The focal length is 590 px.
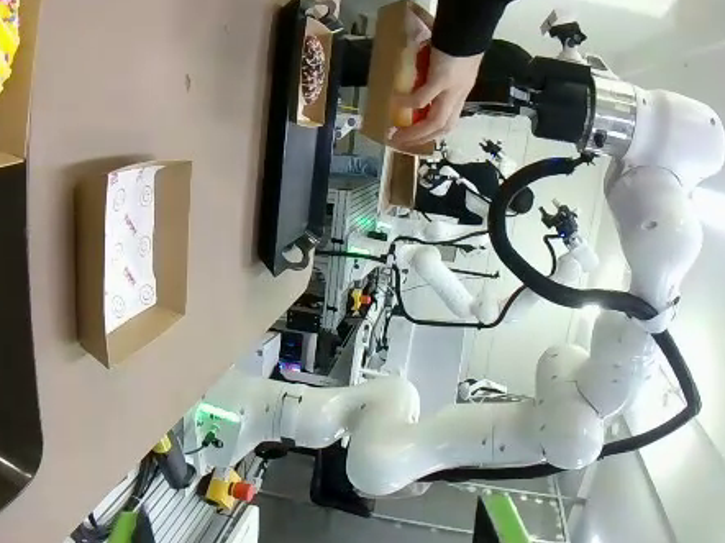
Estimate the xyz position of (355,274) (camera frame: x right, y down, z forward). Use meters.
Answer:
(-0.033, 0.014, 2.756)

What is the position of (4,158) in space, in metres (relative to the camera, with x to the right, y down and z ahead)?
(-0.183, -0.062, 0.264)

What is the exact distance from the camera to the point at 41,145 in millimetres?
336

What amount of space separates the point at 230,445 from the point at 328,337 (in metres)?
1.800

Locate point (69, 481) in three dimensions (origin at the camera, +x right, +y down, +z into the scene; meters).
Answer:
(-0.228, 0.161, 0.404)

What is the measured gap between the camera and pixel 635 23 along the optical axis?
3780 mm

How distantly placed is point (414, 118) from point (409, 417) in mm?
630

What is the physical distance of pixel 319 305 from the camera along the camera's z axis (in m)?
2.629

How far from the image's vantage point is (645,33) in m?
3.846

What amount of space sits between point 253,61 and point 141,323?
368 millimetres

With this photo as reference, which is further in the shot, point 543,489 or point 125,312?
point 543,489

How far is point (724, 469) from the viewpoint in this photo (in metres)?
2.332

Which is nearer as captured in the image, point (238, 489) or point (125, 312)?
point (125, 312)

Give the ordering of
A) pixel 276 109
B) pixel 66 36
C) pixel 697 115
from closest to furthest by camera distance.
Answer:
pixel 66 36 → pixel 697 115 → pixel 276 109

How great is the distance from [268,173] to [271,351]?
195.7 cm

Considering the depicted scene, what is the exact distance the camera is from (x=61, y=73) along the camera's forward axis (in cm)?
34.2

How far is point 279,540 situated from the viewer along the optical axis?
415.4 cm

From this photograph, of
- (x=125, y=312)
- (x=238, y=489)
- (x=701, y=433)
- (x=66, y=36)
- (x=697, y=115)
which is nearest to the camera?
(x=66, y=36)

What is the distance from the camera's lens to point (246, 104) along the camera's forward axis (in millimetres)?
689

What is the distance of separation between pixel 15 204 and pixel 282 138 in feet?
1.597

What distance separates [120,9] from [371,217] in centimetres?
268.1

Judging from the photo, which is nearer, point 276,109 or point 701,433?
point 276,109

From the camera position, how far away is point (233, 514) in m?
1.251
